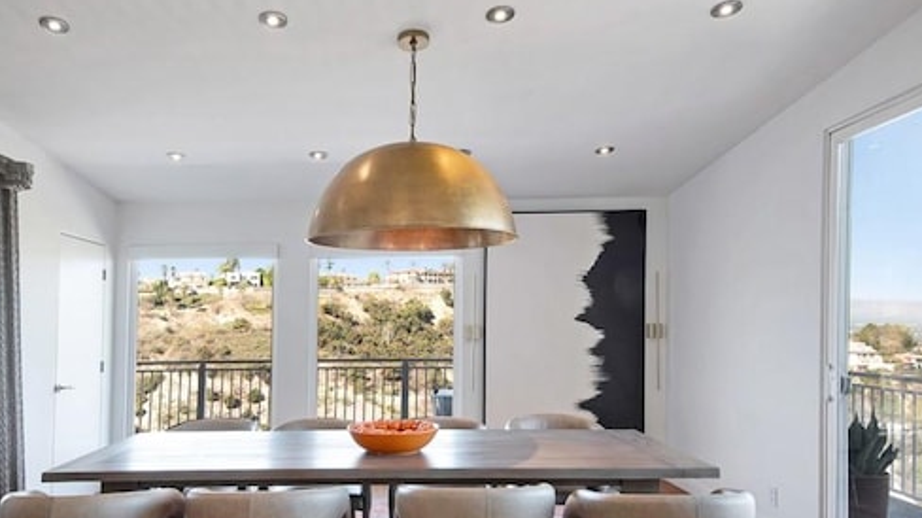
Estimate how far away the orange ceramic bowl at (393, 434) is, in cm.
236.3
